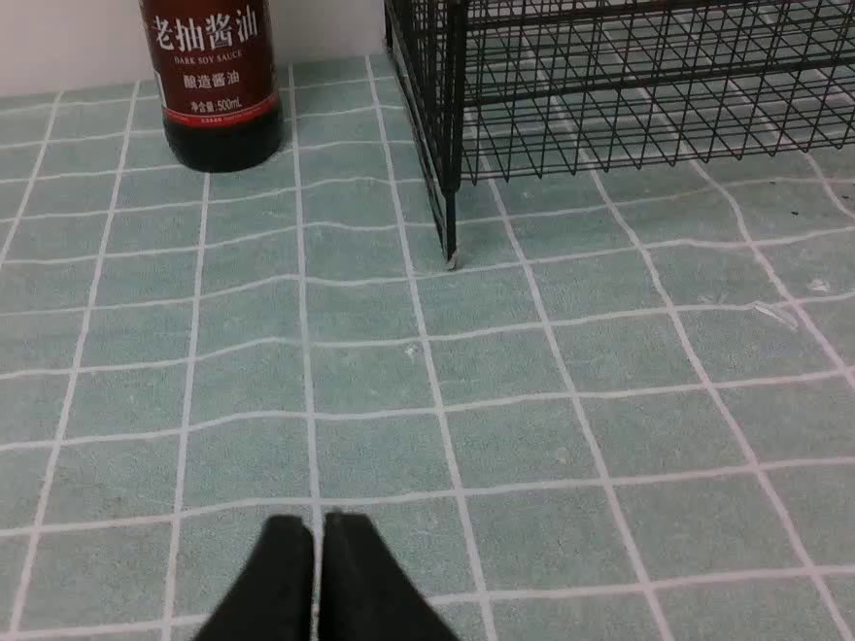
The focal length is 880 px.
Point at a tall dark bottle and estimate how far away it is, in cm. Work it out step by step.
Location: (209, 35)
Opposite edges: (160, 89), (274, 74)
Apparent size = √((274 − 160)² + (89 − 74)²) = 115 px
Real size ≈ 6.0 cm
Depth = focal length × real size / apparent size = 880 × 6.0 / 115 = 45.9 cm
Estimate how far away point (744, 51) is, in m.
0.49
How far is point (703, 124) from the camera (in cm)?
46.4
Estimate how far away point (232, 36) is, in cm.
42.9
